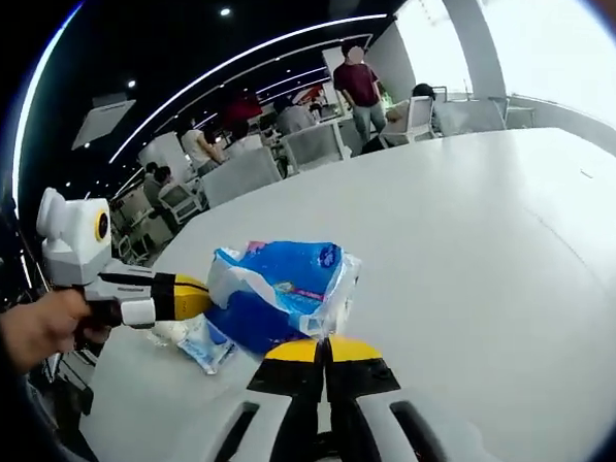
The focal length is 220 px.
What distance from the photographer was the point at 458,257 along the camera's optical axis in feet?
0.922

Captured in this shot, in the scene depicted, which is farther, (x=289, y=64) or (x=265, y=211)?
(x=289, y=64)

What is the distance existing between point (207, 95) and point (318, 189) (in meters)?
5.443

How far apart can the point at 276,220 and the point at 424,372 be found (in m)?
0.541

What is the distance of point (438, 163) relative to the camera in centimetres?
58.4

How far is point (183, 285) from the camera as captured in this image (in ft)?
0.598

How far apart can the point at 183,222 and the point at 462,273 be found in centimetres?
324.8

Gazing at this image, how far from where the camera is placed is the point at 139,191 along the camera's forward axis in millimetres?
4129

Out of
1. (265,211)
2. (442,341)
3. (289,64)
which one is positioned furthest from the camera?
(289,64)

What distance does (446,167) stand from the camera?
542 millimetres

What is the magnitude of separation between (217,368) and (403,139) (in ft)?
6.782

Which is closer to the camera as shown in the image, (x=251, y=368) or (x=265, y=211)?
(x=251, y=368)

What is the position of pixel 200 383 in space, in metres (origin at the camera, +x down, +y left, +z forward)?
(0.233, 0.172, 0.250)

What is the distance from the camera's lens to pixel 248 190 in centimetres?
119.5

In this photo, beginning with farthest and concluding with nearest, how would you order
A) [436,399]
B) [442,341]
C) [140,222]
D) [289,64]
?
1. [289,64]
2. [140,222]
3. [442,341]
4. [436,399]

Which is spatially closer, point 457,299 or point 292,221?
point 457,299

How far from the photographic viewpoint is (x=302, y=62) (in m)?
4.403

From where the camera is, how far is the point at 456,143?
2.275 feet

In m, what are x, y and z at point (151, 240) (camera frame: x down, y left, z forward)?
(0.170, 3.515, 3.983)

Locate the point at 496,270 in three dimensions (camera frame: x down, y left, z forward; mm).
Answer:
(54, -273, 227)

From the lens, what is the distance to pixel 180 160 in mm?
4728

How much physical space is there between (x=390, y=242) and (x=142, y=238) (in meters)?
5.130

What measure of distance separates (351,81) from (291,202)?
7.916 feet
